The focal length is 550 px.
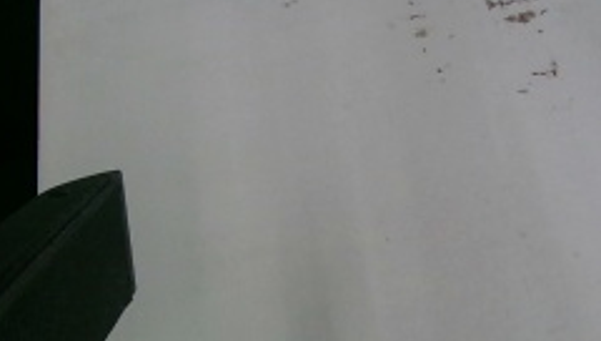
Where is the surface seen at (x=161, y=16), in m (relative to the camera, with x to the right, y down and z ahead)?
(-0.068, -0.076, 0.272)

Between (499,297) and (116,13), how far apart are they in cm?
22.2

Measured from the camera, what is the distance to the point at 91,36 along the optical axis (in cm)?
26.7

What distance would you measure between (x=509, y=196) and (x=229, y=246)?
0.406 ft

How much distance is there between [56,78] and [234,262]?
122mm

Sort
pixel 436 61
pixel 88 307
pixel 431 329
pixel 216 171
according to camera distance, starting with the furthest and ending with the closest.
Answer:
pixel 436 61, pixel 216 171, pixel 431 329, pixel 88 307

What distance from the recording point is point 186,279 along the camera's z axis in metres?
0.224

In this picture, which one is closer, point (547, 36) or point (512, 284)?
point (512, 284)

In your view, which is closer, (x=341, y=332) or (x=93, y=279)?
(x=93, y=279)

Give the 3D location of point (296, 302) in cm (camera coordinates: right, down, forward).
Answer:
(-0.1, 5.3, 22.0)

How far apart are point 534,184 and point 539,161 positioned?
1.2cm

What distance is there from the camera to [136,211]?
9.24 inches

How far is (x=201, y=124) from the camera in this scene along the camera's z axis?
25.0cm

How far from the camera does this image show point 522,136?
24.6 cm

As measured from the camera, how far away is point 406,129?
0.248 meters

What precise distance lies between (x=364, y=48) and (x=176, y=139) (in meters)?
0.099

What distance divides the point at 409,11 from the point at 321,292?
0.484 ft

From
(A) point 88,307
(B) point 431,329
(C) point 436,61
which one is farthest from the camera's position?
(C) point 436,61

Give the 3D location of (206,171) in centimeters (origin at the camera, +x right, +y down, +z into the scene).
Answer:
(-4.1, 0.0, 24.1)

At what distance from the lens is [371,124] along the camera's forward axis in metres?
0.249

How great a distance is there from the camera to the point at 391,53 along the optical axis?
26.3 cm

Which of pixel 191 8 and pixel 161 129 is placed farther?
pixel 191 8

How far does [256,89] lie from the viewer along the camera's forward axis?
0.841ft
